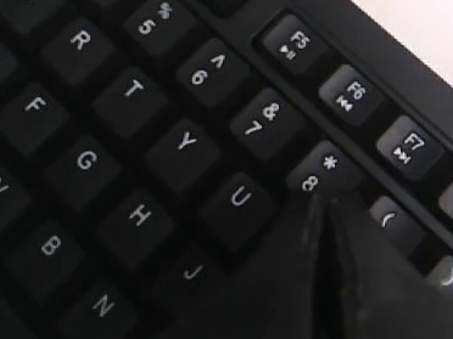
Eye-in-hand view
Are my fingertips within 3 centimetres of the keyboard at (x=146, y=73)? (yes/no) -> No.
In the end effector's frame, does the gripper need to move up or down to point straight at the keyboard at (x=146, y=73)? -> Up.
